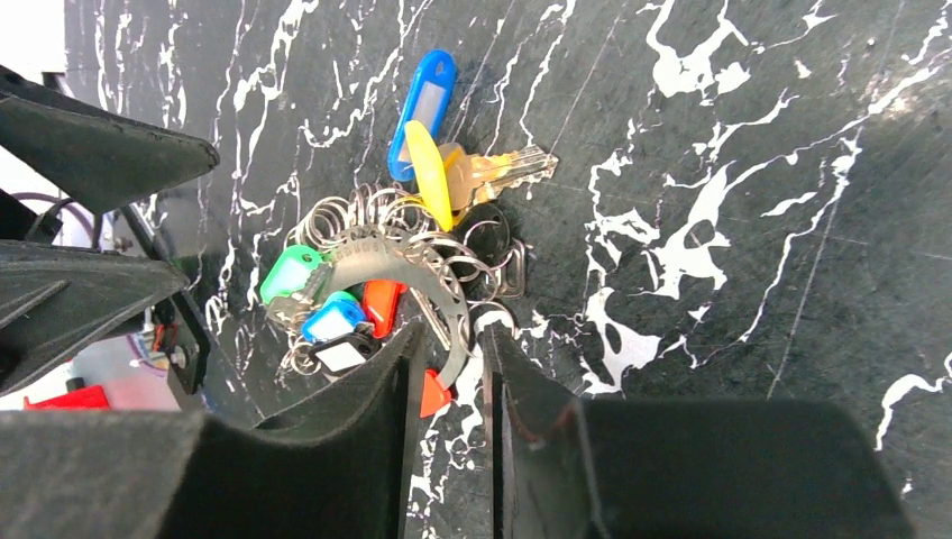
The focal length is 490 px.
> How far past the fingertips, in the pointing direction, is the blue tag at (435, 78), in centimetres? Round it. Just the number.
8
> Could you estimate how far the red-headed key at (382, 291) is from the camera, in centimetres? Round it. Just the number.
22
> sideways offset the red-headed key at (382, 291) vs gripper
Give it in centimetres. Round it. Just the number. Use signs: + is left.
3
